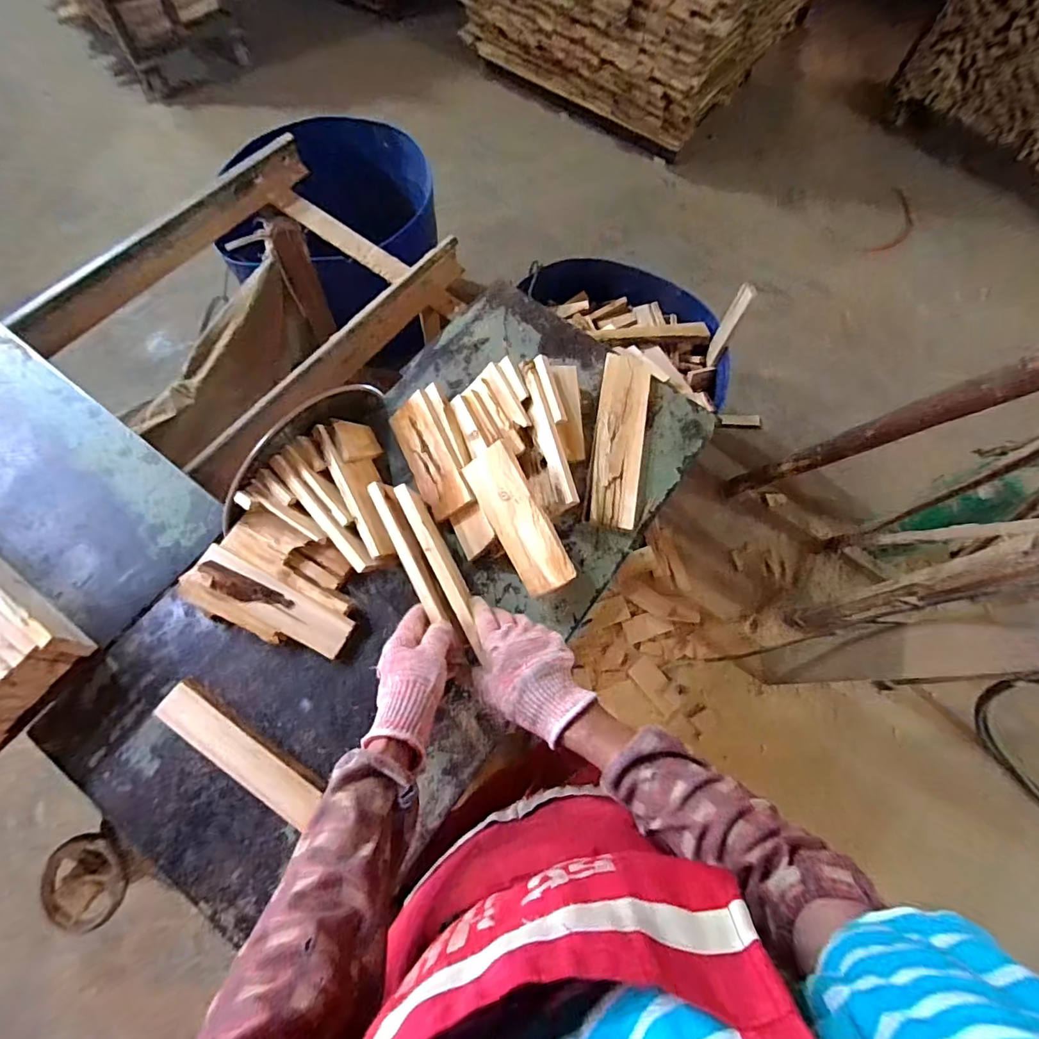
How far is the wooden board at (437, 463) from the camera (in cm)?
65.6
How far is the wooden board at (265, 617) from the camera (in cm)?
58.2
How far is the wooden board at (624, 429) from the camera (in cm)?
70.6
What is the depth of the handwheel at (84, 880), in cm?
55.7
